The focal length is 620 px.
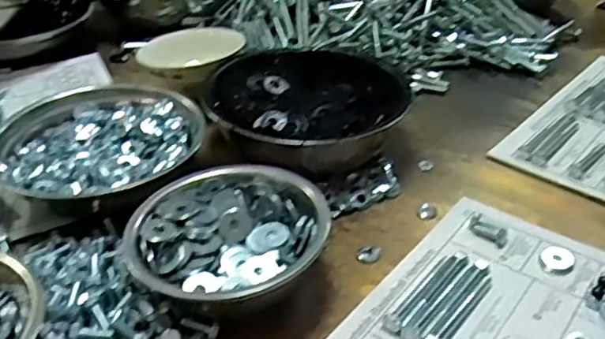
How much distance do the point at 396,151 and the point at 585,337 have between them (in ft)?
1.05

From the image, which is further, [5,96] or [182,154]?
[5,96]

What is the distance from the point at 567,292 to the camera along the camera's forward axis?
1.851ft

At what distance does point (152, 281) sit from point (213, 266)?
0.06 metres

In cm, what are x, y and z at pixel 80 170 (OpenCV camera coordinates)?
(-22.9, 0.1, 64.3)

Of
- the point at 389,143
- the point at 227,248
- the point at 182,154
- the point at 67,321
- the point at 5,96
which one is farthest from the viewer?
the point at 5,96

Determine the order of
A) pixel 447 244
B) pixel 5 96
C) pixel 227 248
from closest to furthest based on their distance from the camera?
pixel 227 248
pixel 447 244
pixel 5 96

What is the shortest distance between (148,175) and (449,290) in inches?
13.13

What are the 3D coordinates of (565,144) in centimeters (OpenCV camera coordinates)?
(32.3, -3.1, 76.4)

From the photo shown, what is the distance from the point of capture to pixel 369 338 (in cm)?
51.8

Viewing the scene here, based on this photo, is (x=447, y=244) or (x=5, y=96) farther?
(x=5, y=96)

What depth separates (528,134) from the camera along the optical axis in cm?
79.8

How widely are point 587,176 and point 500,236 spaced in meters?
0.17

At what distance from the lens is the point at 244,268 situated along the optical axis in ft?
1.75

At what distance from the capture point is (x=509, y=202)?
681 millimetres

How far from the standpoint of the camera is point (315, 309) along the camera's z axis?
547 millimetres

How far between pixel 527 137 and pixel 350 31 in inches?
11.30

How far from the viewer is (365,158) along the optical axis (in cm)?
71.0

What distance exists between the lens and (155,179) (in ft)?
2.20

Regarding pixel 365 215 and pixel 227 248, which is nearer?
pixel 227 248

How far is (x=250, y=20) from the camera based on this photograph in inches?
40.02

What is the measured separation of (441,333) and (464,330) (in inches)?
0.83

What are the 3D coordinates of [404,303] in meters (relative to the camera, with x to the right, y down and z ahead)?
(0.090, 0.118, 0.546)
